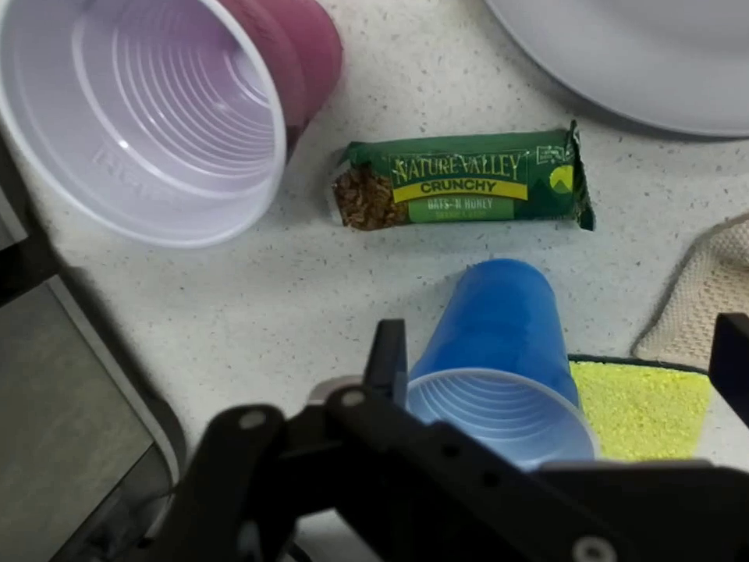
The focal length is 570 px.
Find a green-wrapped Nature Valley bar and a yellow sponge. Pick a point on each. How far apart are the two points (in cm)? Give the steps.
Green-wrapped Nature Valley bar: pixel (459, 179), depth ≈ 27.6 cm
Yellow sponge: pixel (642, 410), depth ≈ 34.3 cm
Offset across the image ≈ 16.9 cm
Depth offset = 34.3 − 27.6 = 6.7 cm
Total distance = √(offset across the image² + depth offset²) = √(16.9² + 6.7²) = 18.2 cm
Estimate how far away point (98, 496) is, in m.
0.318
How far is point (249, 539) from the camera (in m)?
0.083
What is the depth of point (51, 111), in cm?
17.6
